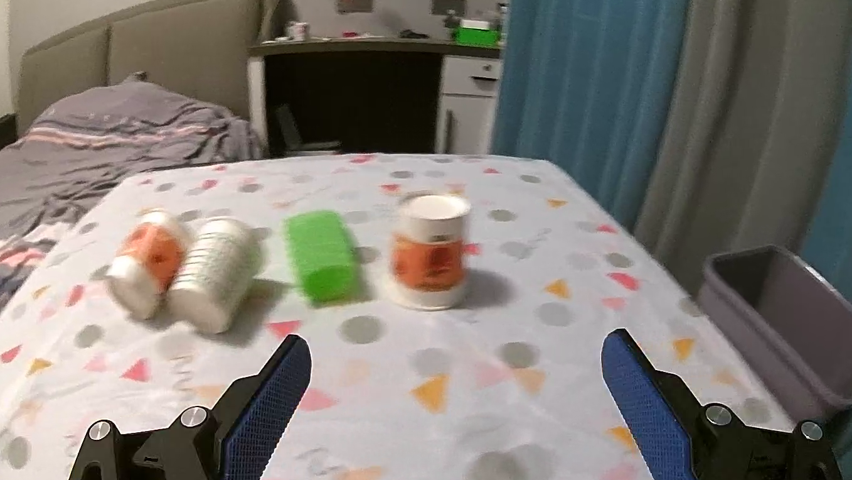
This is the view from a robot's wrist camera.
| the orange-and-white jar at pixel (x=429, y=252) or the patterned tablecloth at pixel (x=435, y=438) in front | patterned tablecloth |
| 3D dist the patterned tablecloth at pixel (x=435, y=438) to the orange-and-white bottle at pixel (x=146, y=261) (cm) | 26.1 |
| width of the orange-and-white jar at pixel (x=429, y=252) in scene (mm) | 59 |
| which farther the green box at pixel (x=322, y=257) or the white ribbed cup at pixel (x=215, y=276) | green box |
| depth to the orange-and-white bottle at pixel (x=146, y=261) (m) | 0.236 |
